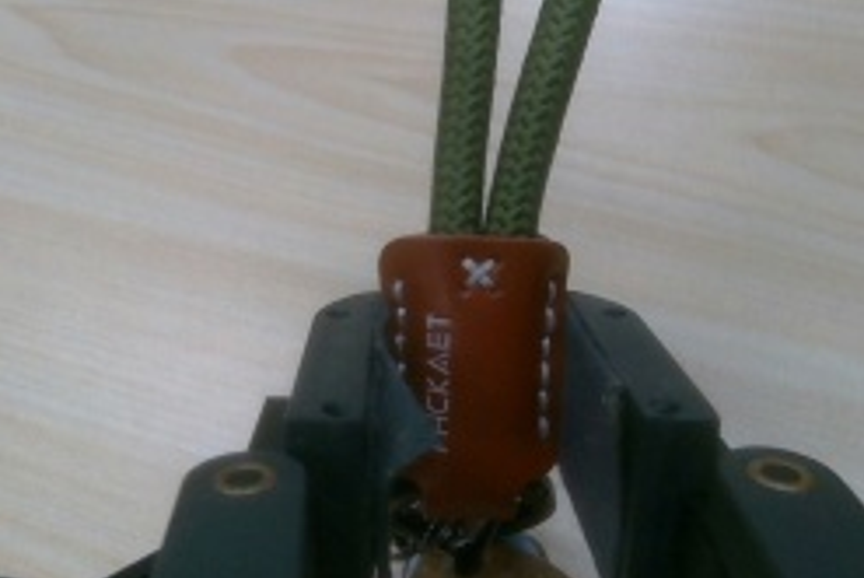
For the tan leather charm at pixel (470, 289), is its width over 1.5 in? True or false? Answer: false
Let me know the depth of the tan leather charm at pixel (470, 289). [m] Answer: Around 0.089 m.
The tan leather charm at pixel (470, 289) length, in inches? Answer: About 1.3 in.
